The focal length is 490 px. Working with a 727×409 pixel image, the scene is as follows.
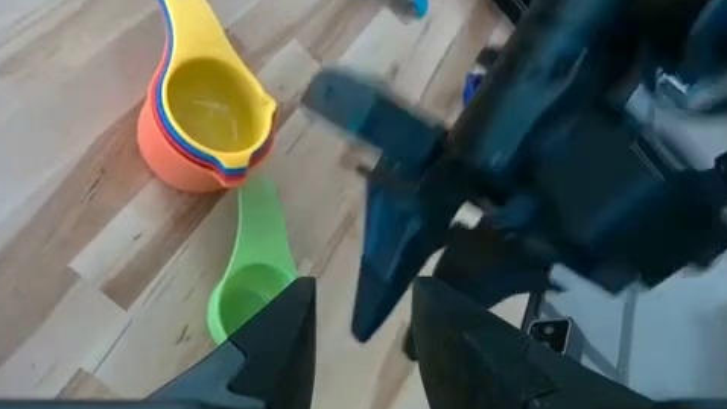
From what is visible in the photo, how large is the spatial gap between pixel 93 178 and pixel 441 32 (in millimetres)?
442

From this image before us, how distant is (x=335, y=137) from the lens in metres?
0.44

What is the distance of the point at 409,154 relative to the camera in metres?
0.18

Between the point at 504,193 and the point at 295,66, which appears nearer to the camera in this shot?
the point at 504,193

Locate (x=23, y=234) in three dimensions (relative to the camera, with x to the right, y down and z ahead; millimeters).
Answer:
(-197, 17, 269)

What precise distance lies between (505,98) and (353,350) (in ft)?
0.81

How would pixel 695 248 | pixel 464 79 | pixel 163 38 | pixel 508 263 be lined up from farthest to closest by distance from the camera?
pixel 464 79 → pixel 163 38 → pixel 508 263 → pixel 695 248

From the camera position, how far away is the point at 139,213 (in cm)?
31.4

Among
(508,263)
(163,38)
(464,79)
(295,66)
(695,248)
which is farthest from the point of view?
(464,79)

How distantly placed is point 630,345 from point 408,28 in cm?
184.5

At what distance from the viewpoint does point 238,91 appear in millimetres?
330

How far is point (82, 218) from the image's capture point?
29.2 centimetres

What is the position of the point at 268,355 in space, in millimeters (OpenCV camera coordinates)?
(-13, 21, 68)

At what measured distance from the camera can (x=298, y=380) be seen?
0.07 metres

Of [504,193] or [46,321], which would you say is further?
[46,321]

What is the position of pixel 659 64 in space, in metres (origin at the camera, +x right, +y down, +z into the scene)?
(0.103, -0.049, 0.180)

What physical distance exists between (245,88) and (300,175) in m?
0.10

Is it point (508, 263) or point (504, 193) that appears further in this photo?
point (508, 263)

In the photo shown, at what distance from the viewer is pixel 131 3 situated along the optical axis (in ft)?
1.18

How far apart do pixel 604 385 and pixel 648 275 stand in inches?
5.74

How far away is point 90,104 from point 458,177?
254 millimetres

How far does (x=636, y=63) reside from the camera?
18.6 cm

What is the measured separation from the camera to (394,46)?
1.766 ft
